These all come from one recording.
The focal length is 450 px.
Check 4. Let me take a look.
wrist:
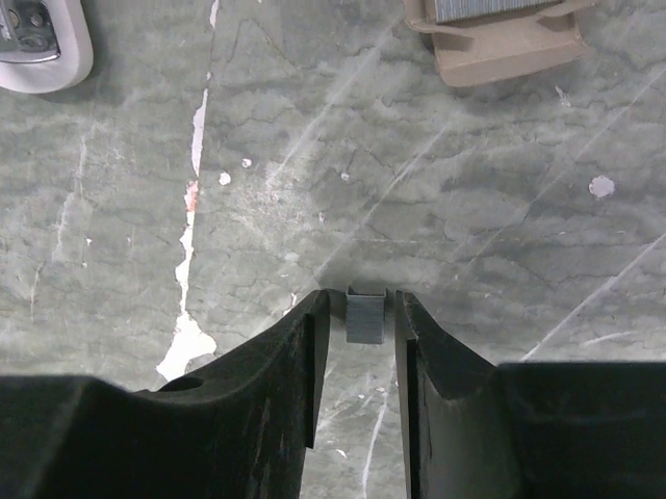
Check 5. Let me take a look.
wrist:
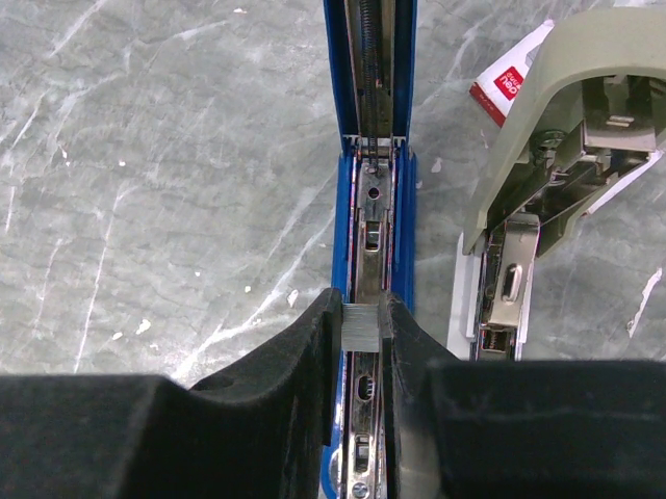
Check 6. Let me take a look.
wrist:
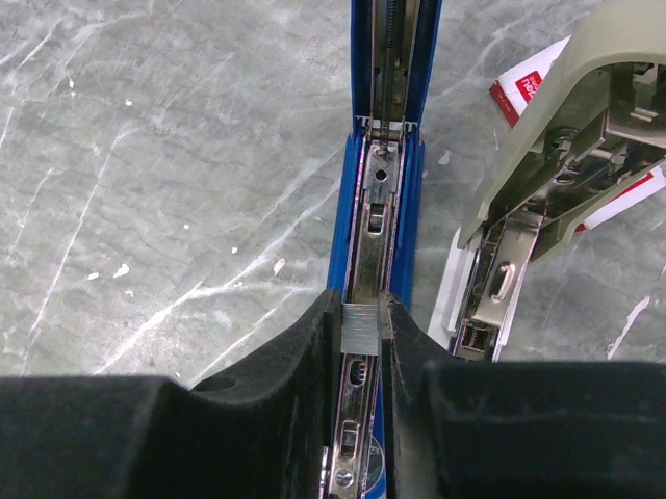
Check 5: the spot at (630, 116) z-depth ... 8 cm
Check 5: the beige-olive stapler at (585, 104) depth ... 8 cm
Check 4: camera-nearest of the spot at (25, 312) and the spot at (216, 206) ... the spot at (216, 206)
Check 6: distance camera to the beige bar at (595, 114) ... 8 cm
